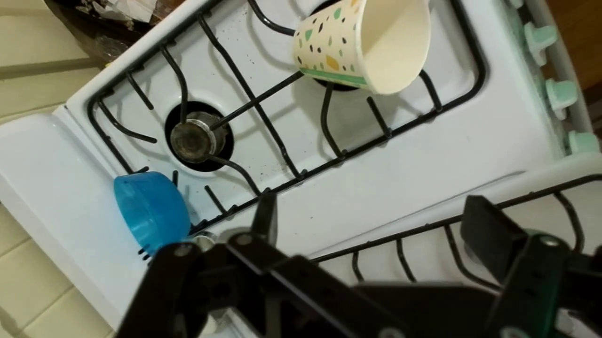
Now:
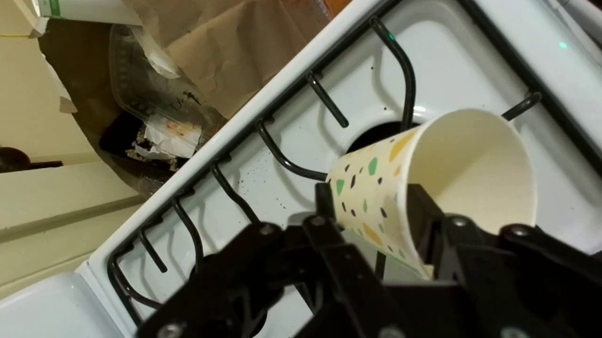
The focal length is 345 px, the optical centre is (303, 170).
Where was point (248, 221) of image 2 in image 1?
[224, 73]
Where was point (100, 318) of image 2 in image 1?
[84, 153]
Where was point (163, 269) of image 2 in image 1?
[150, 107]
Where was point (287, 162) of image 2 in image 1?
[265, 19]
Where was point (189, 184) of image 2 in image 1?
[173, 34]
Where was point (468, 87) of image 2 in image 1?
out of view
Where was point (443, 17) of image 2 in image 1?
out of view
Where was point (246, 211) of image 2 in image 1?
[226, 59]
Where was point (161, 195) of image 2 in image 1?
[145, 42]
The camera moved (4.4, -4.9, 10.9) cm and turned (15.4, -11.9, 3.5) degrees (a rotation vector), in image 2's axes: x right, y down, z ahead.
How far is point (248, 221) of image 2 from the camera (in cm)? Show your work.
In image 1: (224, 73)
Lens distortion: small
Corrected for the turn = (224, 73) rotated by (-15.4, 11.9, -3.5) degrees = (296, 172)
Shift in y = 172 - 221 = -49 px
Pixels from centre = 172 - 170 = 2 px
Depth = (focal length * move down - pixels from centre * move ahead) / shift = (345 * (-4.9) - 2 * 10.9) / (-49) = (-1690.5 - 21.8) / (-49) = -1712.3 / (-49) = 34.9 cm
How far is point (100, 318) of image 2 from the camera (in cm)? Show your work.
In image 1: (84, 153)
Lens distortion: small
Corrected for the turn = (84, 153) rotated by (-15.4, 11.9, -3.5) degrees = (172, 255)
Shift in x = 172 - 100 = 72 px
Pixels from centre = 172 - 303 = -131 px
Depth = (focal length * move right - pixels from centre * move ahead) / shift = (345 * 4.4 - (-131) * 10.9) / 72 = (1518 - (-1427.9)) / 72 = 2945.9 / 72 = 40.9 cm
